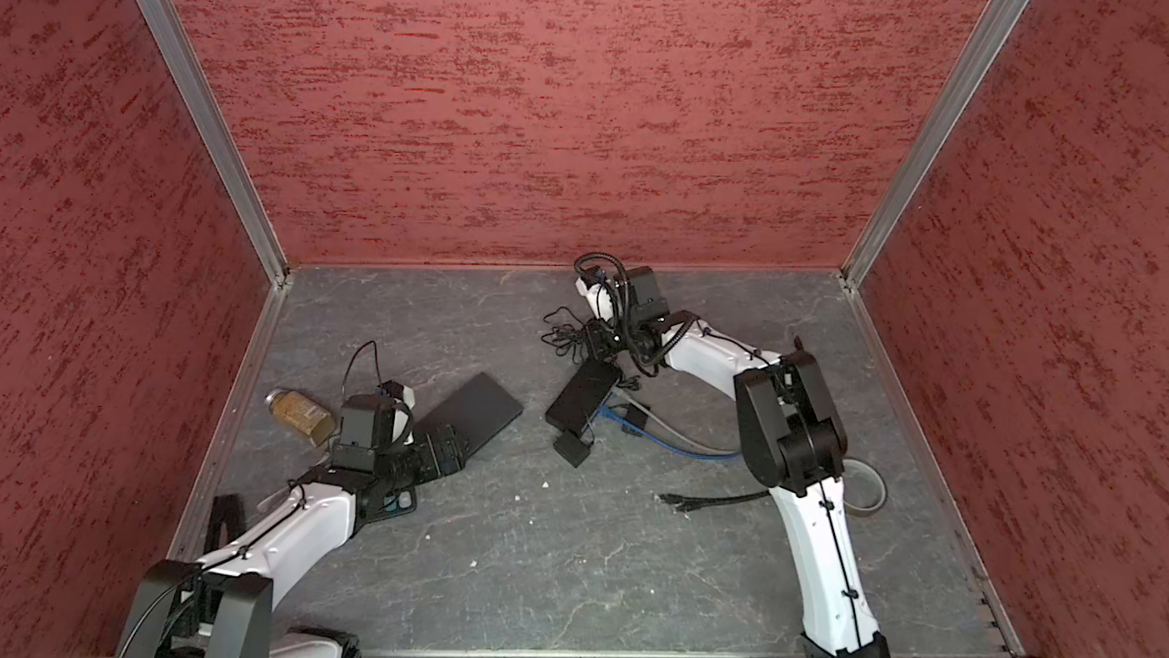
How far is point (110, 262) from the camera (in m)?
0.790
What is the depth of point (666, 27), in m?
0.889
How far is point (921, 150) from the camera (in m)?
1.036
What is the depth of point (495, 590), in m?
0.839
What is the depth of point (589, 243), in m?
1.227
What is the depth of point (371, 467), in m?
0.706
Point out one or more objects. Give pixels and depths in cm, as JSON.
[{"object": "black calculator", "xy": [400, 498], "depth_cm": 90.7}, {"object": "glass jar with brown contents", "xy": [309, 419], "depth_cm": 95.7}]
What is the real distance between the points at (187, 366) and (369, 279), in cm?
37.9
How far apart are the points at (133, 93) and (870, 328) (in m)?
1.335
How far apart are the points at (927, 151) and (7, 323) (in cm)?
133.1
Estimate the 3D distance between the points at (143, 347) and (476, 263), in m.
0.617
